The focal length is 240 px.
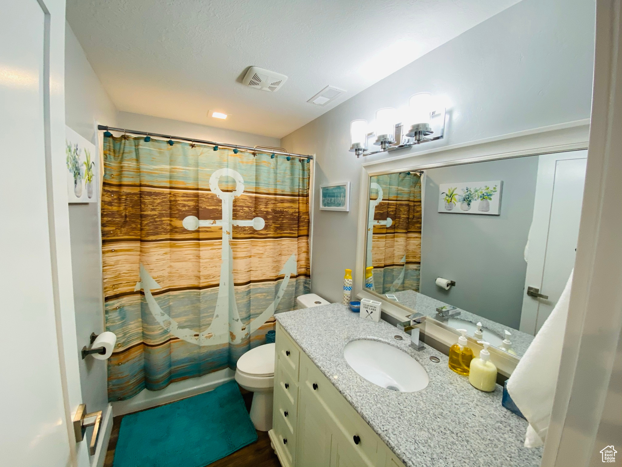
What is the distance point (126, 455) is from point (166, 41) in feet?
7.80

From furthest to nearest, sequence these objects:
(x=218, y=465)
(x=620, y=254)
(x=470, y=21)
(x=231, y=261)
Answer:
(x=231, y=261) → (x=218, y=465) → (x=470, y=21) → (x=620, y=254)

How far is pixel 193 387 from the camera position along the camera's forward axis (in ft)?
6.71

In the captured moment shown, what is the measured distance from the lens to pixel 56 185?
1.69 ft

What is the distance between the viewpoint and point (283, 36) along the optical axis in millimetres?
1150

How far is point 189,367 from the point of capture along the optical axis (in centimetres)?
202

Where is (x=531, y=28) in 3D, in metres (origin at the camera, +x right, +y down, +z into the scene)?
(0.80, -0.74, 0.88)

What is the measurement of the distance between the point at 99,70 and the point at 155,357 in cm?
196

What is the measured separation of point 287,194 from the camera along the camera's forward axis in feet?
7.33

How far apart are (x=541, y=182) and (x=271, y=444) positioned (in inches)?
81.0

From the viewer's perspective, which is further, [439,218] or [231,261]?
[231,261]

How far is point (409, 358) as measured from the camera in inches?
46.4

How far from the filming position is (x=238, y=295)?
2115 mm

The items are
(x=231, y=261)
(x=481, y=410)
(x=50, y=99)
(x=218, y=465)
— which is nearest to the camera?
(x=50, y=99)

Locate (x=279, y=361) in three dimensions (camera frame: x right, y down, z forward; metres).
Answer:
(-0.19, 0.79, 1.51)

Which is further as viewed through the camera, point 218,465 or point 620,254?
point 218,465

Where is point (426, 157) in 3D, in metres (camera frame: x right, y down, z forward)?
(0.59, -0.39, 1.26)

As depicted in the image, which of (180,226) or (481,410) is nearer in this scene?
(481,410)

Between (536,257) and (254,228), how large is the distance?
1805 millimetres

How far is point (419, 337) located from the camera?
4.11ft

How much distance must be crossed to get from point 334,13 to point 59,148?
42.7 inches

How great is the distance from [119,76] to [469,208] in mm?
2143

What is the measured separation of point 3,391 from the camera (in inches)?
13.4
